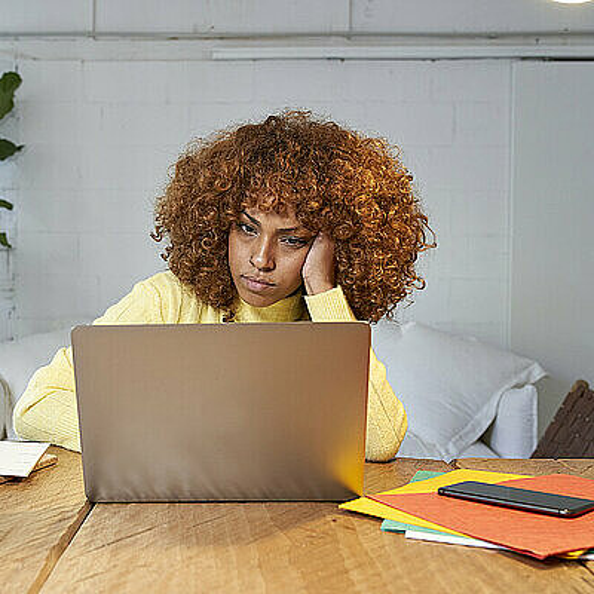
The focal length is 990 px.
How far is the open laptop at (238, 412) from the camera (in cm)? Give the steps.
Opposite edges: (76, 410), (367, 407)
True span ≈ 38.4 cm
Apparent span = √((367 − 76)² + (410 − 407)²) = 291 px
Depth = focal length × true span / apparent span = 990 × 38.4 / 291 = 130.6 cm
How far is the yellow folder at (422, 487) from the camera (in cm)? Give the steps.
Opposite edges: (340, 507), (527, 476)
True span ≈ 26.4 cm
Apparent span = √((527 − 340)² + (507 − 476)²) = 190 px
Depth = focal length × true span / apparent span = 990 × 26.4 / 190 = 137.6 cm
